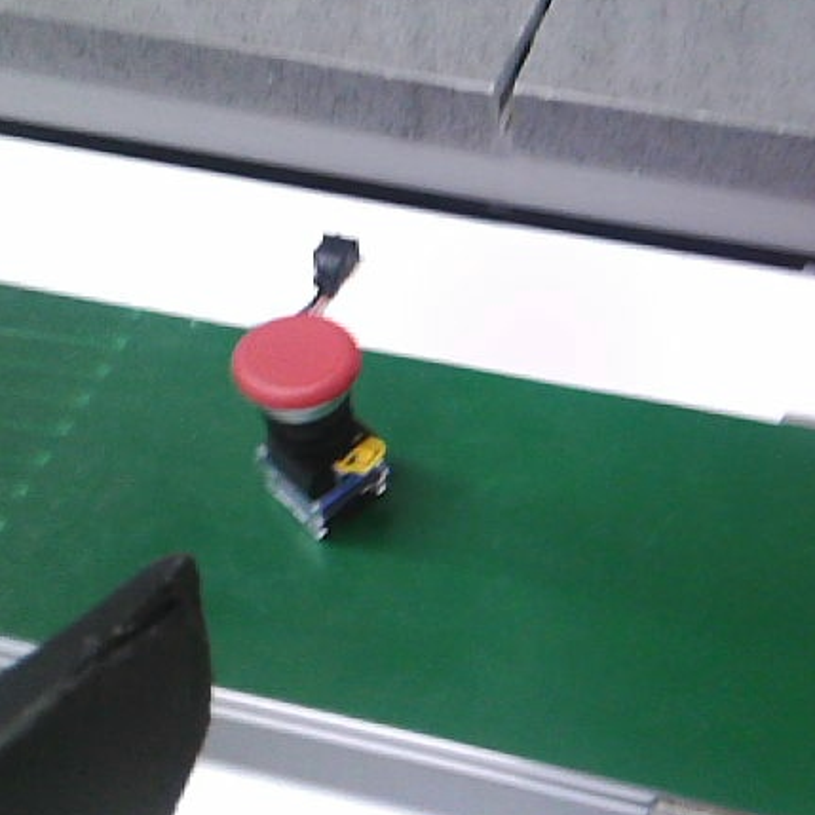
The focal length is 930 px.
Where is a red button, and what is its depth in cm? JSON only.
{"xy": [297, 361], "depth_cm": 27.1}
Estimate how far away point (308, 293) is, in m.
0.50
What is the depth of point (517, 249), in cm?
53.0
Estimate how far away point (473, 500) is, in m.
0.33
